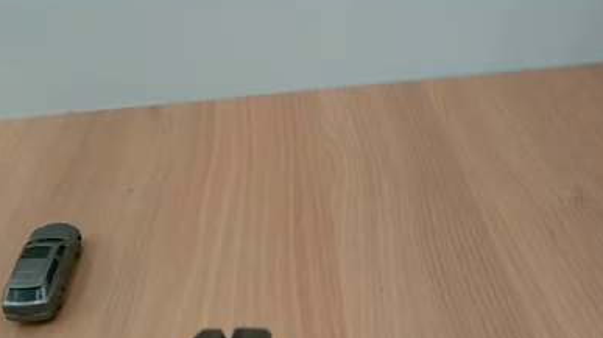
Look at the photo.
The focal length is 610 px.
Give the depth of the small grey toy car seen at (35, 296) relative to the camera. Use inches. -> 11 in
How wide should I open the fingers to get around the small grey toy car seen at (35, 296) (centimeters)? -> 3 cm
